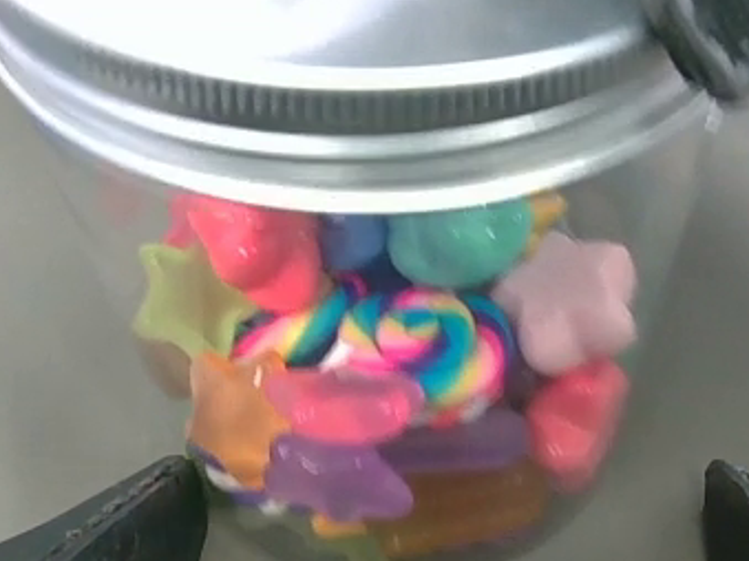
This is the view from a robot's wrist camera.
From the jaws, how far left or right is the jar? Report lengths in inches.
0.3 inches left

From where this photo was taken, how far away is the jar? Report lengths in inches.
2.8 inches

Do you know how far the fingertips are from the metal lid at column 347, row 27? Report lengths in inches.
3.5 inches

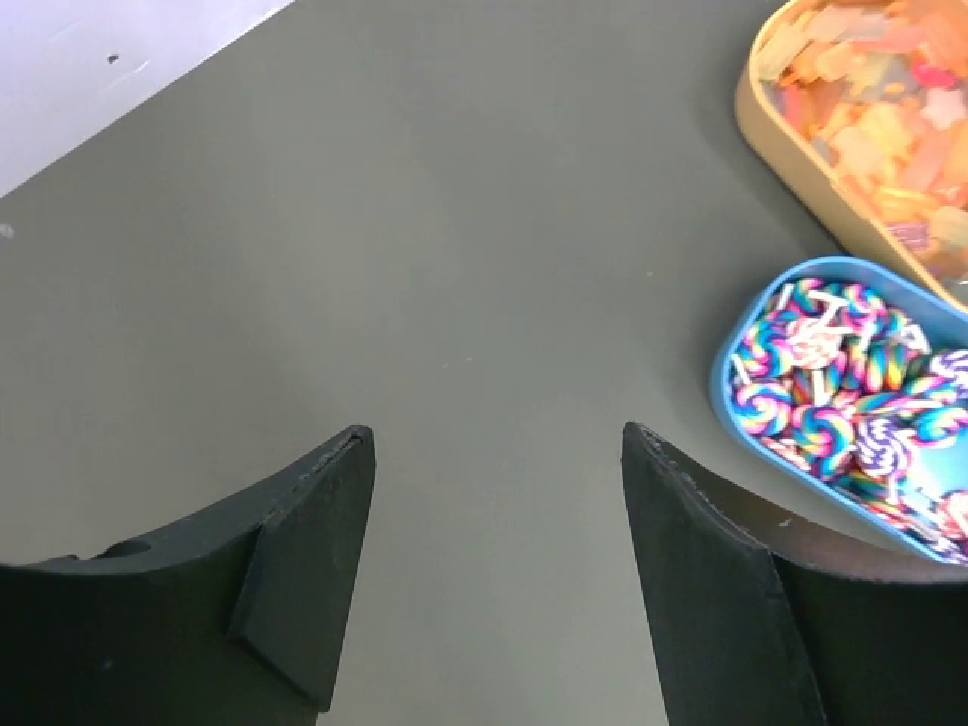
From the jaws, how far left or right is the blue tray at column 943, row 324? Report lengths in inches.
8.3 inches right

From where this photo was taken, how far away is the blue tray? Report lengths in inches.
10.9 inches

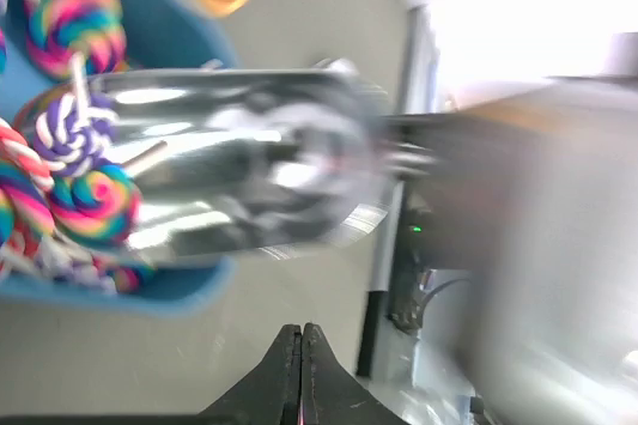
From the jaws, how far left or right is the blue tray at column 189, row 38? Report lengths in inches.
1.7 inches left

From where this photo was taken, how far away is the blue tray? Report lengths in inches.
6.8 inches

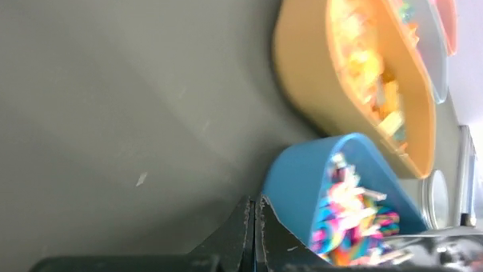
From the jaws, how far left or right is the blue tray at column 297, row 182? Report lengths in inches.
0.8 inches right

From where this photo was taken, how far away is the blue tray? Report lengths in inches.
5.7 inches

